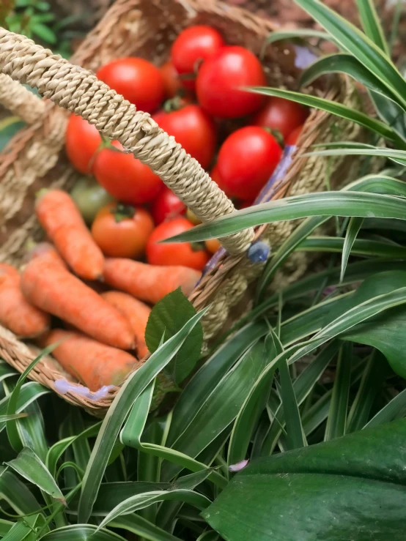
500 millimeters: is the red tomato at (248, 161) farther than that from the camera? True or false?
true
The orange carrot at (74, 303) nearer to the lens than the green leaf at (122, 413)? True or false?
false
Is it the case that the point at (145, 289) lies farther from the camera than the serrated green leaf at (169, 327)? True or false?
true
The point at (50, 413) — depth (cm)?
64.9
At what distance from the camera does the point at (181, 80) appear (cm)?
72.1
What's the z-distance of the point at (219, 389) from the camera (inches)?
22.6
